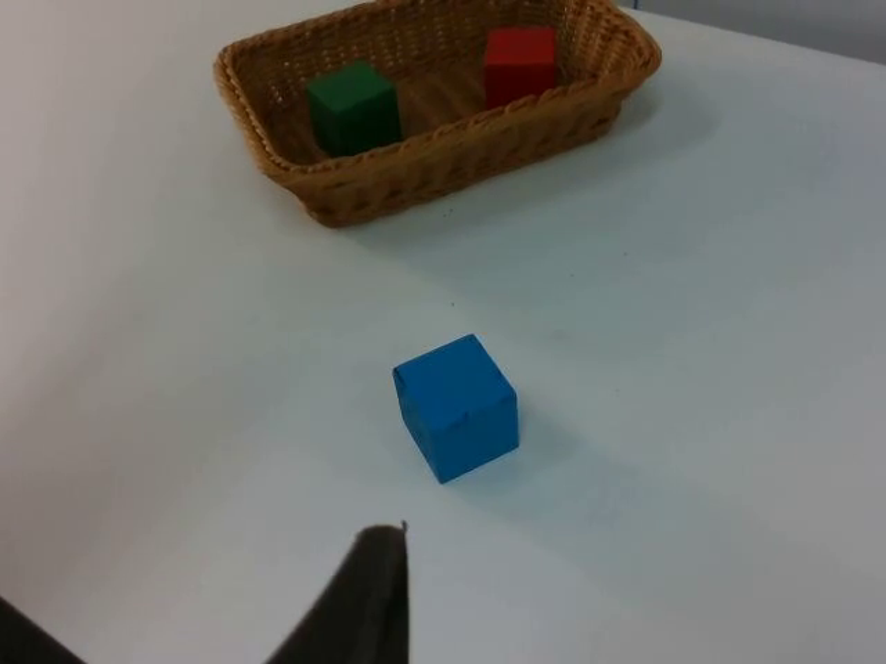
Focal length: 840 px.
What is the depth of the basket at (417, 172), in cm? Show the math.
Actual span ≈ 29.1 cm
Opposite edges: (250, 148), (639, 24)
Span in pixels = √((639 − 250)² + (148 − 24)²) = 408 px
Depth = focal length × actual span ÷ span in pixels = 840 × 29.1 ÷ 408 = 59.9 cm
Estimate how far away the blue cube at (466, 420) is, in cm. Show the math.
Actual span ≈ 6.7 cm
Opposite edges: (432, 350), (487, 462)
Span in pixels = √((487 − 432)² + (462 − 350)²) = 125 px
Depth = focal length × actual span ÷ span in pixels = 840 × 6.7 ÷ 125 = 45.0 cm
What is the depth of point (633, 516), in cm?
42.9
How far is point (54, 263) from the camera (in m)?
0.60
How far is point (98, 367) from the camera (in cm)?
52.9
